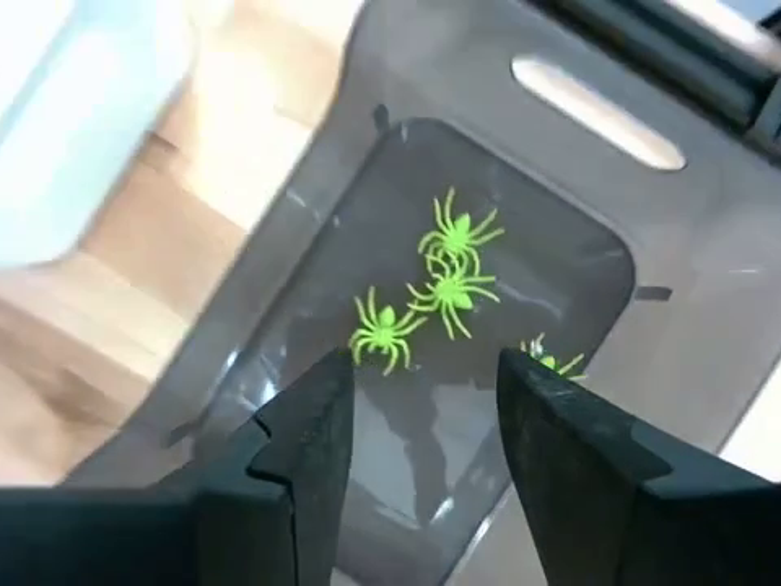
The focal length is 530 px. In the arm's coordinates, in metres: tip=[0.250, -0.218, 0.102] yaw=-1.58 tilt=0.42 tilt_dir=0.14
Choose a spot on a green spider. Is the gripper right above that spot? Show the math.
Green spider: pixel (381, 334)
Spot straight below the gripper: (431, 350)
Offset right in the image ≈ -0.019 m
Offset up in the image ≈ 0.007 m
Image right, in the arm's axes = (cos(yaw), sin(yaw)) = (cos(-1.58), sin(-1.58)) = (-0.009, -1.000)
Image up, in the arm's axes = (-sin(yaw), cos(yaw)) = (1.000, -0.009)
Move = offset right * image right + offset up * image up = -0.019 * (-0.009, -1.000) + 0.007 * (1.000, -0.009) = (0.007, 0.019) m
New position = tip + move = (0.250, -0.218) + (0.007, 0.019) = (0.257, -0.199) m
Distance to move = sqrt(0.007^2 + 0.019^2) = 0.02025 m
Lined up (within 0.02 m)? 0.02025 >= 0.02, so no
